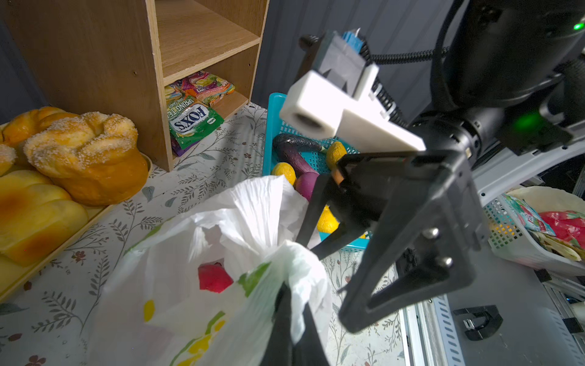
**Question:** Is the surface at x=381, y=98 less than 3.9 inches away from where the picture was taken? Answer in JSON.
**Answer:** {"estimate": false}

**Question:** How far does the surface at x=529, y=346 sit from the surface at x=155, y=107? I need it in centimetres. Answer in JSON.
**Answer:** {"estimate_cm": 83.8}

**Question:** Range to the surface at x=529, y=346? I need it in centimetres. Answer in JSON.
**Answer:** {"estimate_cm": 43.7}

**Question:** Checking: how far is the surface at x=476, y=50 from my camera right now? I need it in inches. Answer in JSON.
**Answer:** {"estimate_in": 4.7}

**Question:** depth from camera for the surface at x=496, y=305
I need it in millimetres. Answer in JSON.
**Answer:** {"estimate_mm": 477}

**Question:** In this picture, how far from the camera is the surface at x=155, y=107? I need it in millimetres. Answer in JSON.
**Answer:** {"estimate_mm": 300}

